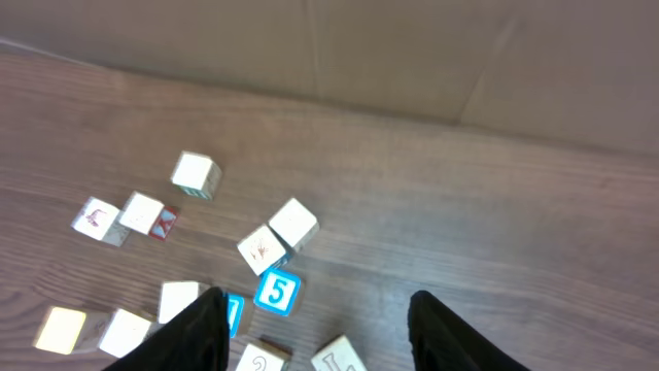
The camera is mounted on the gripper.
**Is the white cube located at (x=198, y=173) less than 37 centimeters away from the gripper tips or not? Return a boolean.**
true

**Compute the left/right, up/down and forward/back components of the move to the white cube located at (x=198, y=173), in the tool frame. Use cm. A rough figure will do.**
left 12 centimeters / down 5 centimeters / forward 21 centimeters

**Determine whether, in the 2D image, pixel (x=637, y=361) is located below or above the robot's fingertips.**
below

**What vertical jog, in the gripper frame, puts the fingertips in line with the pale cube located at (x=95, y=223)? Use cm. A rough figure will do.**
down 8 centimeters

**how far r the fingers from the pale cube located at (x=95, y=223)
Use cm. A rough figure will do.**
29 centimeters

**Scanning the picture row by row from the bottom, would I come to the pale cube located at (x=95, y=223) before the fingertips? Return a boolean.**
false

